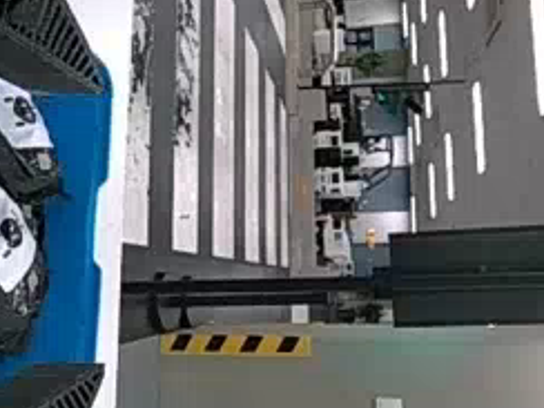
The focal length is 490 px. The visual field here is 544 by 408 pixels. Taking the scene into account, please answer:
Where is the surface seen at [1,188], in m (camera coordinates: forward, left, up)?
(0.380, 0.211, 0.012)

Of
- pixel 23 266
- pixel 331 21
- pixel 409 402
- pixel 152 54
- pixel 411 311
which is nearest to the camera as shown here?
pixel 23 266

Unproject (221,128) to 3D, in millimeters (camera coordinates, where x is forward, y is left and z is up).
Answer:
(3815, 390, 589)

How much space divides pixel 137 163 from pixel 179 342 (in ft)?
3.14

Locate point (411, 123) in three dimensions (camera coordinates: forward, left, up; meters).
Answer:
(8.707, -2.497, 1.436)

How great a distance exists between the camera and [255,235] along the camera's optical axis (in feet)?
15.53

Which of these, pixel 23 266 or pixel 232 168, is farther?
pixel 232 168

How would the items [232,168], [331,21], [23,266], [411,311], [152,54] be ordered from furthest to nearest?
[331,21], [232,168], [152,54], [411,311], [23,266]

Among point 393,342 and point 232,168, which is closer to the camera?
point 393,342

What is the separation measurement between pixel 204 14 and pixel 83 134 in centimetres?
324.8

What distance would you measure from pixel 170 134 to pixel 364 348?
1.58 metres

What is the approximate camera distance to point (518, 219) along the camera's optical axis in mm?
5021

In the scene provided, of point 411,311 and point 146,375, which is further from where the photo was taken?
point 146,375

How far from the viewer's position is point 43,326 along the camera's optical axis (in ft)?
1.45

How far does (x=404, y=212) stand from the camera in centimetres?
887.2

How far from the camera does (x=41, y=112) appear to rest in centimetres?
48.5

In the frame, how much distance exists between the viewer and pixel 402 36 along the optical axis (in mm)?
8418

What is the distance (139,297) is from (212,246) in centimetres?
117.0

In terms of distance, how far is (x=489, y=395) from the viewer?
85.42 inches

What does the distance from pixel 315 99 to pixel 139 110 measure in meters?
5.20

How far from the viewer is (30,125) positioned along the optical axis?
1.372ft

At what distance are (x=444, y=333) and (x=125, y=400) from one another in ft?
5.02

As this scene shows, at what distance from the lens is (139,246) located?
2364mm
